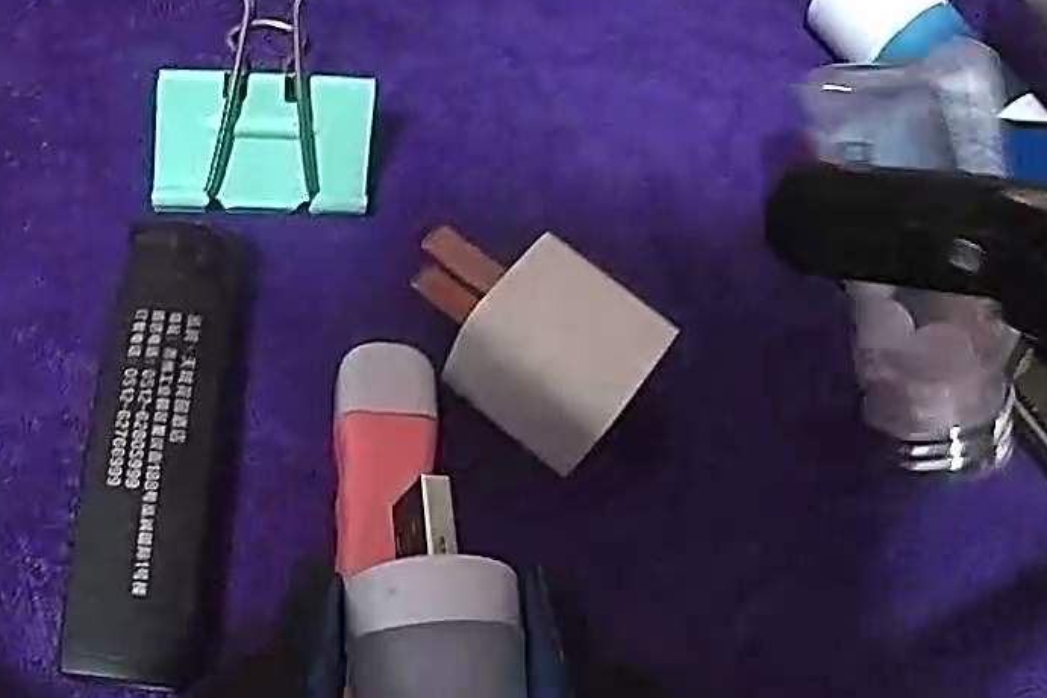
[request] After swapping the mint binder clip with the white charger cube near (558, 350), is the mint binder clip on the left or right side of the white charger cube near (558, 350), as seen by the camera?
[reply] Right
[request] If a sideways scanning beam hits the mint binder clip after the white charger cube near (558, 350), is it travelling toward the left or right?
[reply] Left
